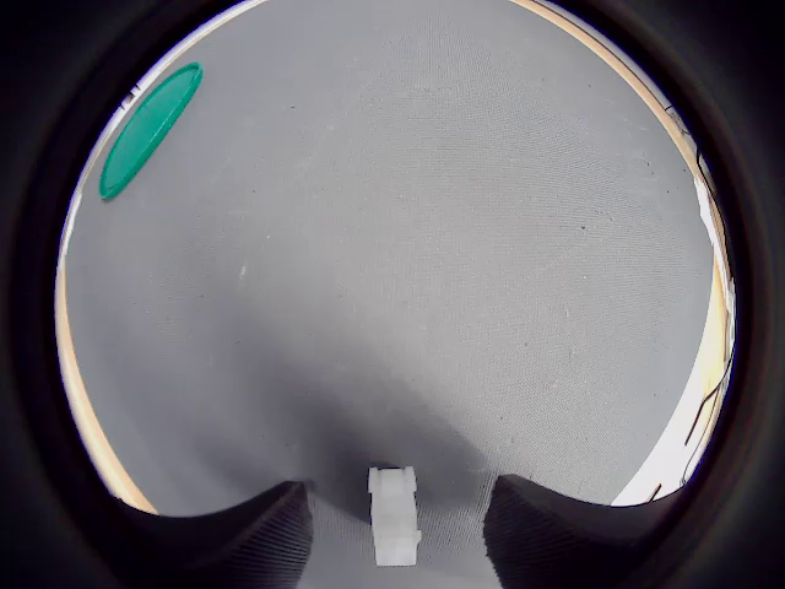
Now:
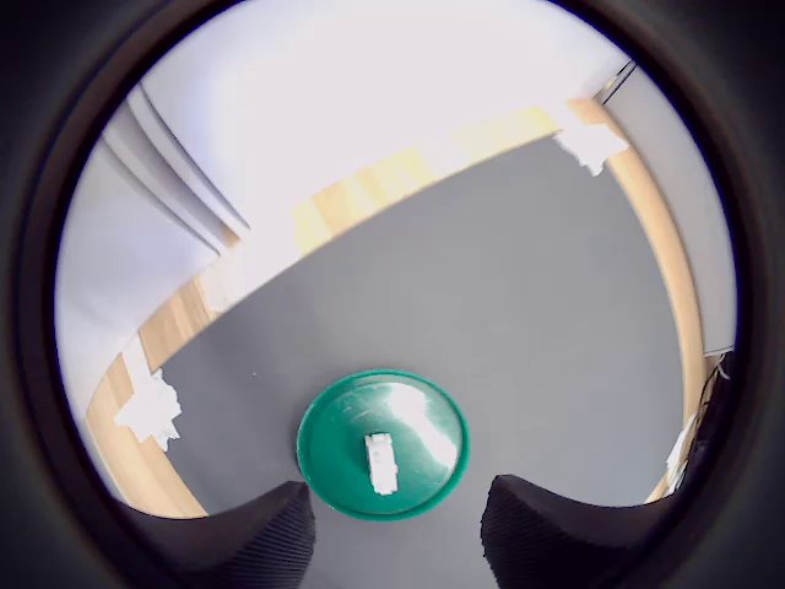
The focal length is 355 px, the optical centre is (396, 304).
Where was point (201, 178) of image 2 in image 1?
out of view
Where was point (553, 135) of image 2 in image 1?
out of view
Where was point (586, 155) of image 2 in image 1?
out of view
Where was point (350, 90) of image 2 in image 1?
out of view
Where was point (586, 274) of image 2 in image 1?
out of view
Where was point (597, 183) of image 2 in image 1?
out of view
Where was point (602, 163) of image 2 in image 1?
out of view
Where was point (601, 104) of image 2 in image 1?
out of view
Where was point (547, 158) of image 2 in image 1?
out of view
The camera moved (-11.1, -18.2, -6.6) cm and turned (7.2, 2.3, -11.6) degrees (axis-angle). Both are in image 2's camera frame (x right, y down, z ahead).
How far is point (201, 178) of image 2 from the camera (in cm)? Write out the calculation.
Match in image 1: out of view, so can't triangulate
Depth ~ 9.8 cm
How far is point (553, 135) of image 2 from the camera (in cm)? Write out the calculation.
Match in image 1: out of view, so can't triangulate
Depth ~ 19.4 cm
